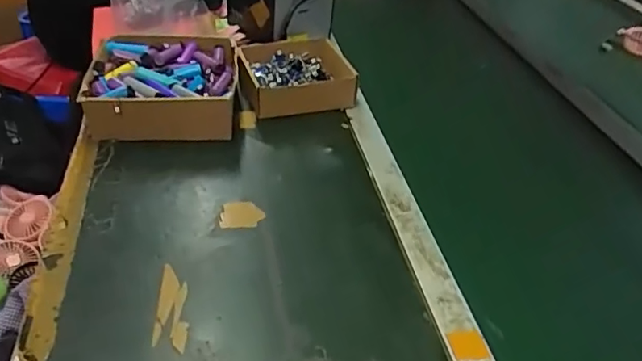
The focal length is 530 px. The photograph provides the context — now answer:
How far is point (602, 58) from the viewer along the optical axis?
1.11 metres

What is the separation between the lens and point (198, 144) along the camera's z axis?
739 millimetres

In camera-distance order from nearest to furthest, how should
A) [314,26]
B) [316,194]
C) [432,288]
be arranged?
[432,288]
[316,194]
[314,26]

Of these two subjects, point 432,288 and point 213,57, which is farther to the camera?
point 213,57

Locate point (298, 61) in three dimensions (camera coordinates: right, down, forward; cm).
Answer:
(-3.9, -19.7, 88.0)

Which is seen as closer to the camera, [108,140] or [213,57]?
[108,140]

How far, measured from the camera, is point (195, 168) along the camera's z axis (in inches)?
27.68

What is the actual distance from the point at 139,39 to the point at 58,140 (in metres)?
0.35

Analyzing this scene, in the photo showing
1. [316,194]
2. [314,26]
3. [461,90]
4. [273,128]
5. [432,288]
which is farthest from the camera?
[461,90]

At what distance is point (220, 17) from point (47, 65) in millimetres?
522

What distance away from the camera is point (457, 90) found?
126.2cm

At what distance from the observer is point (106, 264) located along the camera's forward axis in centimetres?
56.3

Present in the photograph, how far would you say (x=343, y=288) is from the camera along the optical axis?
56.0cm

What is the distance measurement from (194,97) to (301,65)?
0.23 meters

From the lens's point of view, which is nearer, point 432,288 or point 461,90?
point 432,288

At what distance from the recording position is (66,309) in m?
0.51

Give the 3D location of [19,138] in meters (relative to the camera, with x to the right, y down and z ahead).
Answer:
(-0.588, -0.082, 0.987)

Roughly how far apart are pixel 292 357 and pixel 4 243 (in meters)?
0.63

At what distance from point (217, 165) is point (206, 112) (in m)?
0.07

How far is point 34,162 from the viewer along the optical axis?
3.261ft

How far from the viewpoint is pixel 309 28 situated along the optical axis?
94.8 cm

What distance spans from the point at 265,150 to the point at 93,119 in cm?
24.1

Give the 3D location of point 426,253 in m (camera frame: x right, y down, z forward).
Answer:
(0.116, 0.081, 0.609)
